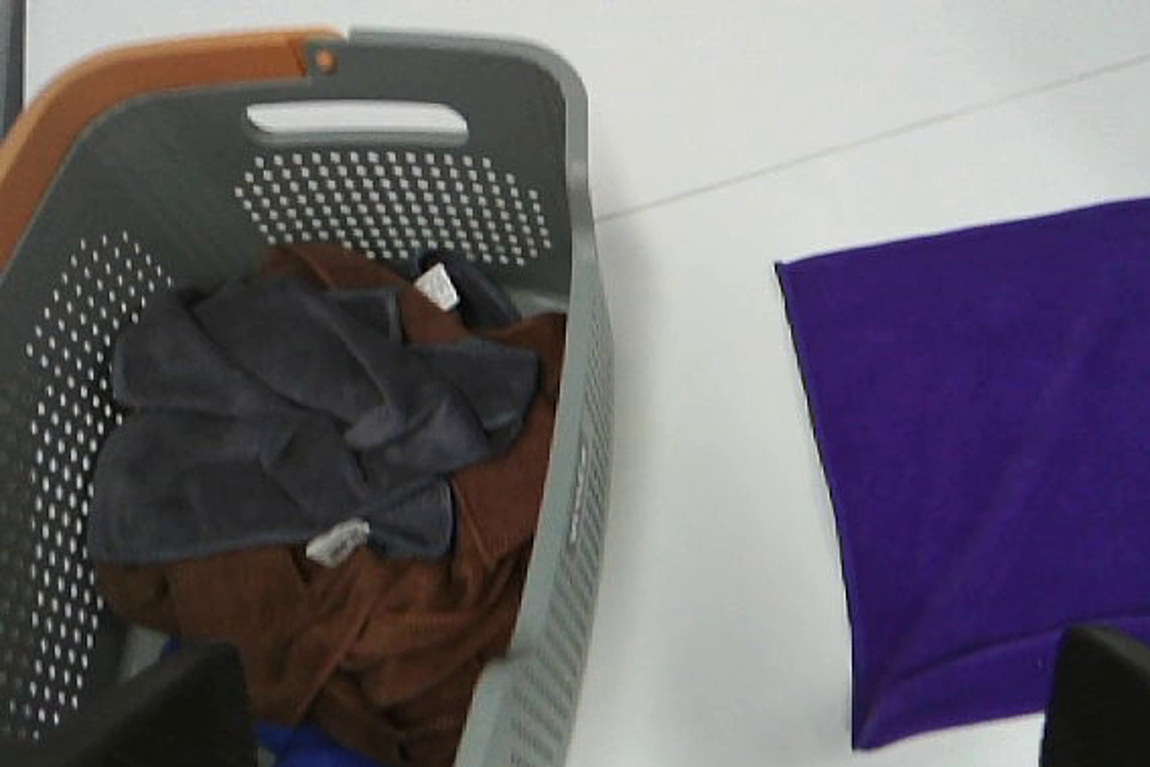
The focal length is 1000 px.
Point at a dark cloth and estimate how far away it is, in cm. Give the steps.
Location: (280, 421)
Endpoints: (126, 420), (524, 414)
Size in the image = √((524 − 126)² + (420 − 414)²) = 398 px
True size ≈ 20.5 cm
Depth = focal length × true size ÷ size in the image = 1000 × 20.5 ÷ 398 = 51.5 cm
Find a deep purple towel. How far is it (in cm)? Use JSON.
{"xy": [1051, 400], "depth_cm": 55.9}
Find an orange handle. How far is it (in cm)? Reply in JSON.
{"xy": [106, 80], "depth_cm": 46.9}
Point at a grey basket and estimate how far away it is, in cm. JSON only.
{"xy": [169, 191], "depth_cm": 52.7}
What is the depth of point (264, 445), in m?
0.511
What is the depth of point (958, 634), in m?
0.506
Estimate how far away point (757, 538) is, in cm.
54.5
